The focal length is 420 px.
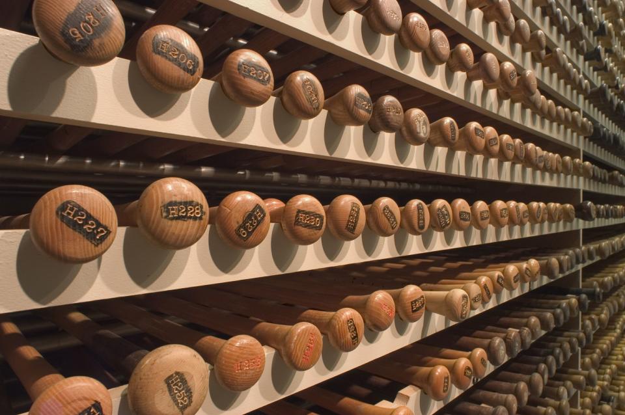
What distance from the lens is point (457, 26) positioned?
0.80 meters

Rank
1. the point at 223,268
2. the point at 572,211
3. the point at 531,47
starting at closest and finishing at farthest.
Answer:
the point at 223,268 < the point at 531,47 < the point at 572,211

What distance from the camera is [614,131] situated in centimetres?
200

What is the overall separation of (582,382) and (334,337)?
1176 millimetres

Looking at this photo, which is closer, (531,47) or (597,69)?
(531,47)

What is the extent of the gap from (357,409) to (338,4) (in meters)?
0.56

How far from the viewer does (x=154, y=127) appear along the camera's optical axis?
15.4 inches

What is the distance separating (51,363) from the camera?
2.21ft

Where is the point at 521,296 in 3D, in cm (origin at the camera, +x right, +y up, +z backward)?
(68, -29, -138)

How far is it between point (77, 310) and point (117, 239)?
1.10 feet

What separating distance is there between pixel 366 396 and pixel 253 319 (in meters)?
0.34

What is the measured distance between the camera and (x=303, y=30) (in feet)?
1.68

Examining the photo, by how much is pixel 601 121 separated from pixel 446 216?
1.41m

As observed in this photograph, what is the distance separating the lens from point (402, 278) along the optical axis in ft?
2.98

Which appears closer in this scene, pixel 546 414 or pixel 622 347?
pixel 546 414

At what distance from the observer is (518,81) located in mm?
958

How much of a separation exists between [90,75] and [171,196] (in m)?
0.12

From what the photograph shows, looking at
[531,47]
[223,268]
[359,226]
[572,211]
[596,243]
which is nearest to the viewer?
[223,268]

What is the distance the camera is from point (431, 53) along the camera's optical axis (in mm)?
690

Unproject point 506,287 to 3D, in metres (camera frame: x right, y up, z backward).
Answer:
(0.43, -0.18, -0.93)

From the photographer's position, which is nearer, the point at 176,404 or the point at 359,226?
the point at 176,404

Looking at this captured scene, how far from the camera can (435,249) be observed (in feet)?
2.49

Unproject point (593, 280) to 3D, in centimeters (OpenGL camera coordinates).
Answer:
(110, -29, -166)
